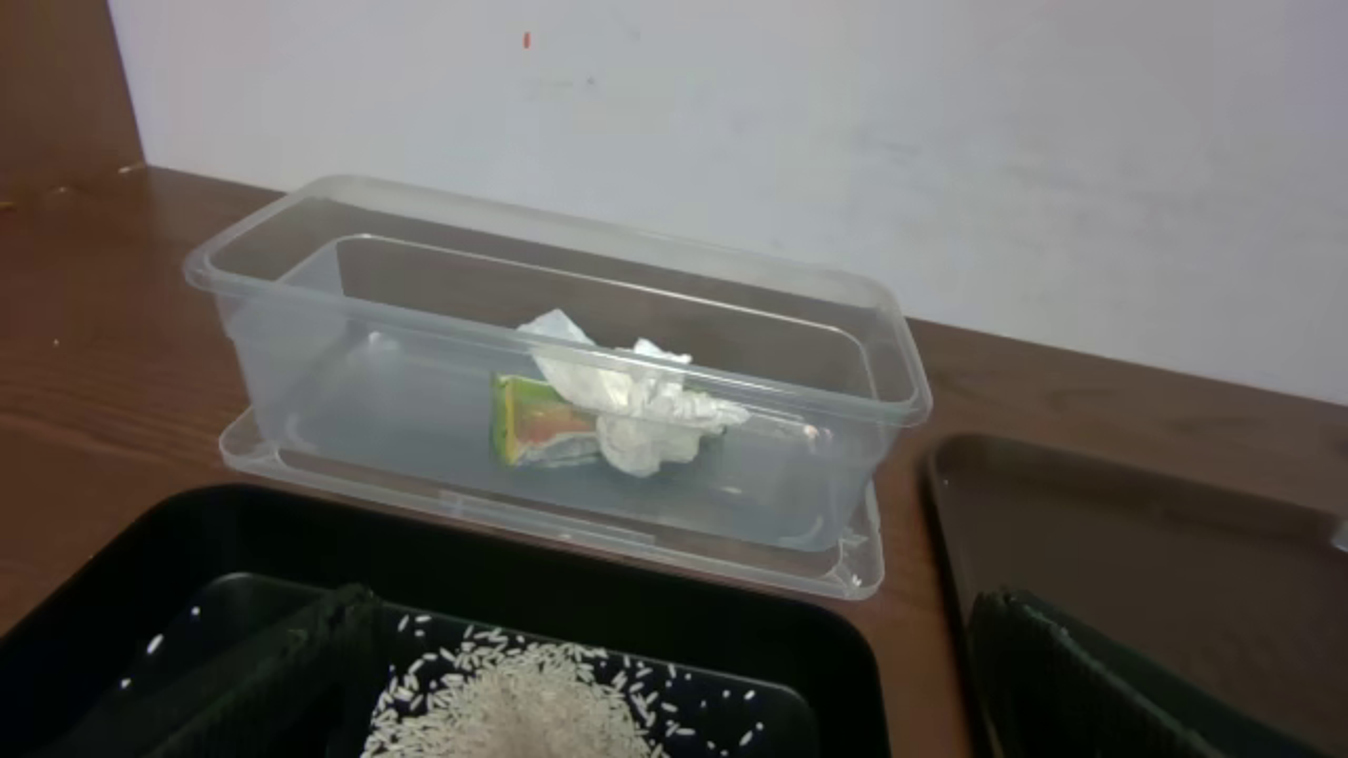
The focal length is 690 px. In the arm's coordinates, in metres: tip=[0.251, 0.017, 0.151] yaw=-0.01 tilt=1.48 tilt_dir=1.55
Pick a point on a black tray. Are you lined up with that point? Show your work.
Black tray: pixel (241, 548)
Going straight down, the gripper lands: below the picture
Gap right in the picture ≈ -0.151 m
Gap up in the picture ≈ 0.133 m
Picture right, in the arm's axes = (cos(yaw), sin(yaw)) = (cos(-0.01), sin(-0.01)) = (1.000, -0.010)
Picture up, in the arm's axes = (-sin(yaw), cos(yaw)) = (0.010, 1.000)
Move = gap right * picture right + gap up * picture up = -0.151 * (1.000, -0.010) + 0.133 * (0.010, 1.000) = (-0.150, 0.135) m
Target = tip + move = (0.251, 0.017) + (-0.150, 0.135) = (0.101, 0.152) m
Length of the move = sqrt((-0.150)^2 + 0.135^2) = 0.202 m
Lined up (within 0.02 m)? 0.202 >= 0.02, so no
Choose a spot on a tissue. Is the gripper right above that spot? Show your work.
Tissue: pixel (658, 417)
Going straight down, the gripper lands: below the picture
Gap right in the picture ≈ 0.007 m
Gap up in the picture ≈ 0.182 m
Picture right, in the arm's axes = (cos(yaw), sin(yaw)) = (cos(-0.01), sin(-0.01)) = (1.000, -0.010)
Picture up, in the arm's axes = (-sin(yaw), cos(yaw)) = (0.010, 1.000)
Move = gap right * picture right + gap up * picture up = 0.007 * (1.000, -0.010) + 0.182 * (0.010, 1.000) = (0.009, 0.182) m
Target = tip + move = (0.251, 0.017) + (0.009, 0.182) = (0.260, 0.199) m
Length of the move = sqrt(0.009^2 + 0.182^2) = 0.182 m
Lined up (within 0.02 m)? 0.182 >= 0.02, so no
